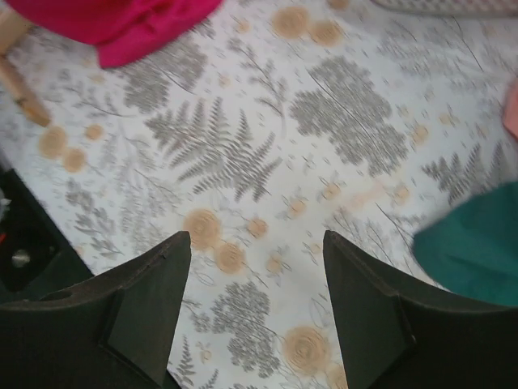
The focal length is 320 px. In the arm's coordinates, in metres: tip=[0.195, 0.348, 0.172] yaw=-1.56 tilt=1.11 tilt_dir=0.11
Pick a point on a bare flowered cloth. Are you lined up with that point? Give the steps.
Bare flowered cloth: pixel (255, 239)
Spot straight below the gripper: (291, 255)
Gap right in the image ≈ -0.034 m
Gap up in the image ≈ 0.015 m
Image right, in the arm's axes = (cos(yaw), sin(yaw)) = (cos(-1.56), sin(-1.56)) = (0.011, -1.000)
Image up, in the arm's axes = (-sin(yaw), cos(yaw)) = (1.000, 0.011)
Move = gap right × image right + gap up × image up = -0.034 × (0.011, -1.000) + 0.015 × (1.000, 0.011) = (0.015, 0.034) m
Goal = tip + move = (0.195, 0.348) + (0.015, 0.034) = (0.210, 0.382) m
Distance to move = √(0.015² + 0.034²) = 0.037 m
Lined up (within 0.02 m)? 0.037 ≥ 0.02, so no
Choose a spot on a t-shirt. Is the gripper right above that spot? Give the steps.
T-shirt: pixel (121, 20)
Spot straight below the gripper: (291, 255)
Gap right in the image ≈ -0.179 m
Gap up in the image ≈ 0.258 m
Image right, in the arm's axes = (cos(yaw), sin(yaw)) = (cos(-1.56), sin(-1.56)) = (0.011, -1.000)
Image up, in the arm's axes = (-sin(yaw), cos(yaw)) = (1.000, 0.011)
Move = gap right × image right + gap up × image up = -0.179 × (0.011, -1.000) + 0.258 × (1.000, 0.011) = (0.256, 0.182) m
Goal = tip + move = (0.195, 0.348) + (0.256, 0.182) = (0.451, 0.530) m
Distance to move = √(0.256² + 0.182²) = 0.314 m
Lined up (within 0.02 m)? 0.314 ≥ 0.02, so no
